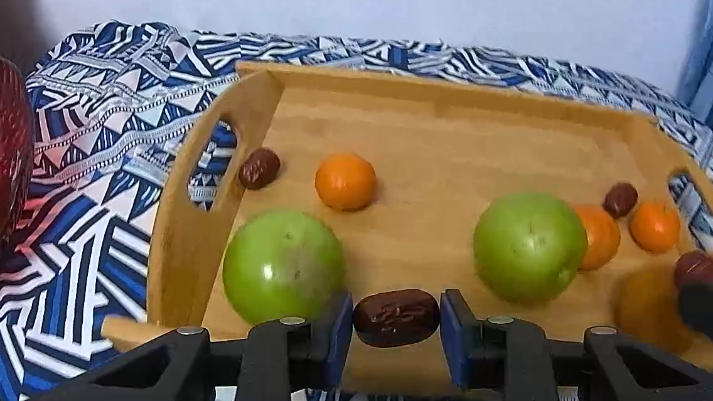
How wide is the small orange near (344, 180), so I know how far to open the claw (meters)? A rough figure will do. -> ~0.04 m
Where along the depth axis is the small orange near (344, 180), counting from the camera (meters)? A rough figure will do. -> ~0.26 m
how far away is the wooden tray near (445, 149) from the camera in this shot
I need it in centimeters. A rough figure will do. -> ~33 cm
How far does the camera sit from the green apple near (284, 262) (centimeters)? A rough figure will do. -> ~18 cm
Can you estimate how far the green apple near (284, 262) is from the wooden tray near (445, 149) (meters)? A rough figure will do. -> ~0.18 m
